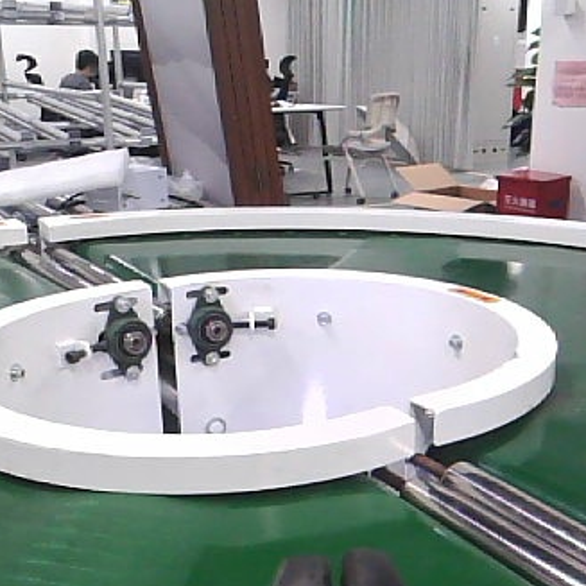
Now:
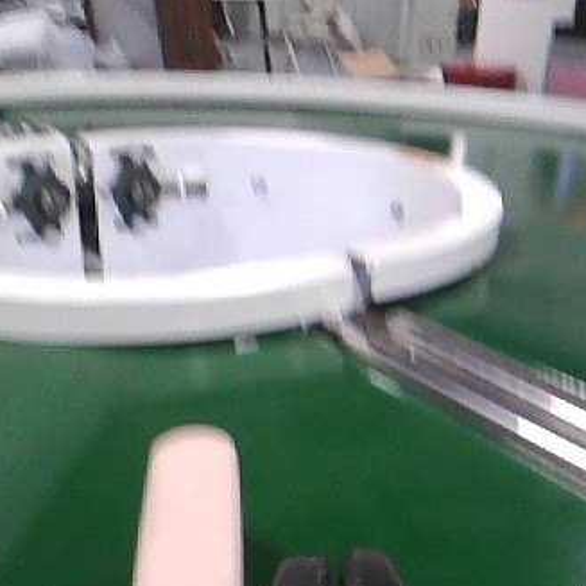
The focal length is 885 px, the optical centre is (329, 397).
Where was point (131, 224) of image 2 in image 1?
[205, 359]
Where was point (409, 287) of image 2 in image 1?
[469, 430]
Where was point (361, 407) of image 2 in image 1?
[426, 562]
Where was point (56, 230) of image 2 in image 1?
[137, 367]
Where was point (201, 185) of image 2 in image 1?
[270, 319]
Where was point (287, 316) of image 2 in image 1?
[355, 464]
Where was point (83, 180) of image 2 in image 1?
[161, 317]
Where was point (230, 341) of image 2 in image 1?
[299, 487]
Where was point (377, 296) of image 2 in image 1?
[438, 440]
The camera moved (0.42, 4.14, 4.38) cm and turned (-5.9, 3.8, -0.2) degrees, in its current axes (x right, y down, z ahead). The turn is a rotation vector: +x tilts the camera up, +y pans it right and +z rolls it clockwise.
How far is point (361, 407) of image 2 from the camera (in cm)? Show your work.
Match in image 1: (426, 562)
Lens distortion: small
With the camera's turn undone = (426, 562) rotated by (5.9, -3.8, 0.2) degrees = (366, 469)
Disparity in y = 469 - 407 = 62 px
Pixels from centre = 469 - 397 = 72 px
Depth = (focal length · move down - pixels from centre · move ahead) / disparity = (885 · 4.14 - 72 · 4.38) / 62 = (3663.9 - 315.36) / 62 = 3348.54 / 62 = 54.0 cm
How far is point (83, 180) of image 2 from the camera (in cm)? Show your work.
Match in image 1: (161, 317)
Lens distortion: small
With the camera's turn undone = (161, 317) rotated by (5.9, -3.8, 0.2) degrees = (97, 221)
Disparity in y = 221 - 180 = 41 px
Pixels from centre = 221 - 397 = -176 px
Depth = (focal length · move down - pixels from centre · move ahead) / disparity = (885 · 4.14 - (-176) · 4.38) / 41 = (3663.9 - (-770.88)) / 41 = 4434.78 / 41 = 108.2 cm
